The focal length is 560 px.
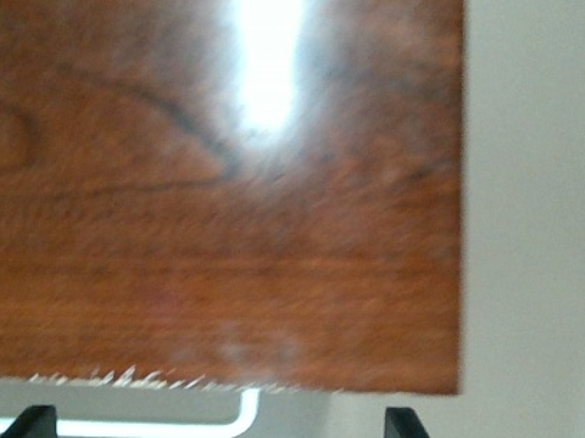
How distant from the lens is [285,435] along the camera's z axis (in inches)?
17.86

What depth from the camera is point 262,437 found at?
450 mm

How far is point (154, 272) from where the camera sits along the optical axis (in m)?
0.244

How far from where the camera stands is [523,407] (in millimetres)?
499

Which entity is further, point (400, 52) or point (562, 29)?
point (562, 29)

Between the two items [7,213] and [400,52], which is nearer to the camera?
[7,213]

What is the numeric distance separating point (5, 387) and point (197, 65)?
310 millimetres

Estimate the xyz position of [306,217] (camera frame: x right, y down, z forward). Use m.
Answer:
(0.006, -0.001, 0.262)

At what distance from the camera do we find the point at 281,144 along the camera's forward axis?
0.264 m

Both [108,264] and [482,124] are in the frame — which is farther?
[482,124]

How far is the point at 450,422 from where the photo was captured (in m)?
0.483

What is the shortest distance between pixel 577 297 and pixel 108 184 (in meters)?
0.450

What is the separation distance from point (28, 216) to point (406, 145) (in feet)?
0.587

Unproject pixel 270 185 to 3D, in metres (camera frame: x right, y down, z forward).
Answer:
(-0.011, -0.015, 0.260)

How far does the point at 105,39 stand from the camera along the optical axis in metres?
0.253

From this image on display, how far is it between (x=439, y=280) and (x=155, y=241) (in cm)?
13.5

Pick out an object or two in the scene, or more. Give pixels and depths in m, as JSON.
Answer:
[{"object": "handle", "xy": [102, 428], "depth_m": 0.425}]

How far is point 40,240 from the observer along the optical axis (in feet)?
0.773
